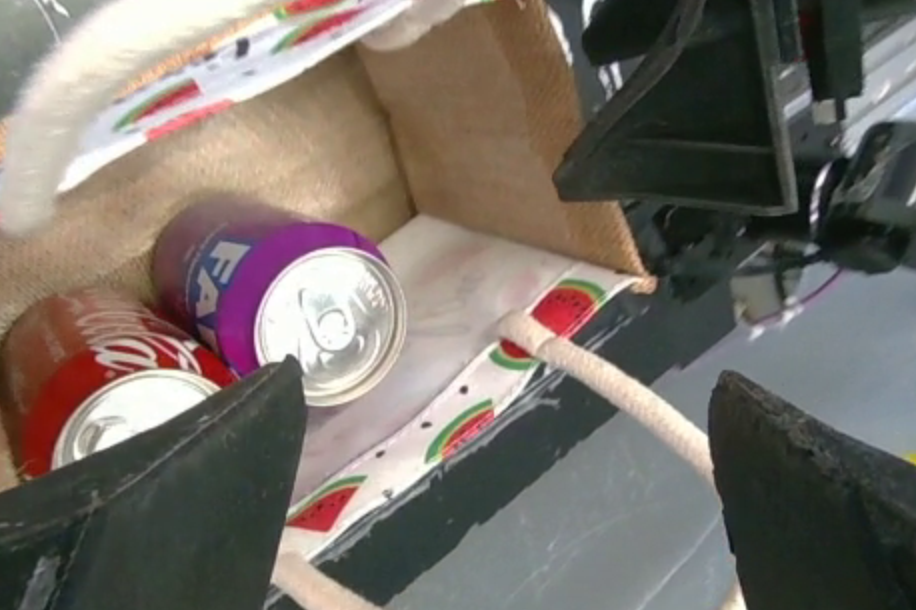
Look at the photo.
Determine the left-right offset of the red can located at 93,389 from the fingertips. Roughly is fine. Maybe 117 millimeters to the left.
Straight-line distance, gripper fingertips to the purple can located at 293,303? Roughly is fine. I estimate 121 millimeters.
Determine the axial distance between the fingertips and the red can located at 93,389. Roughly is fine. 36 millimeters ahead.
